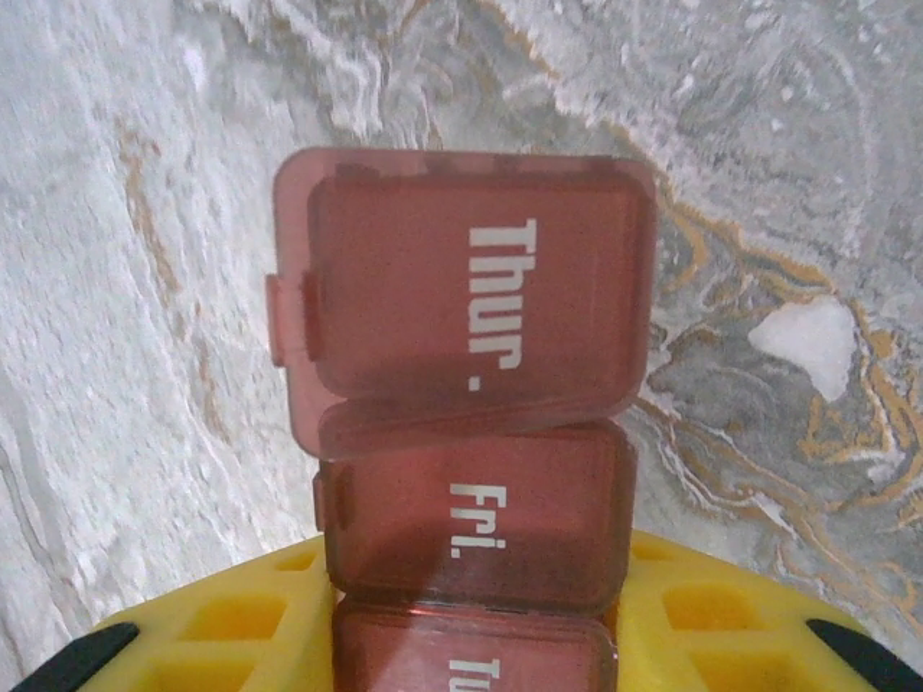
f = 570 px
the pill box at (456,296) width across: 44 mm
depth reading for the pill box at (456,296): 63 mm
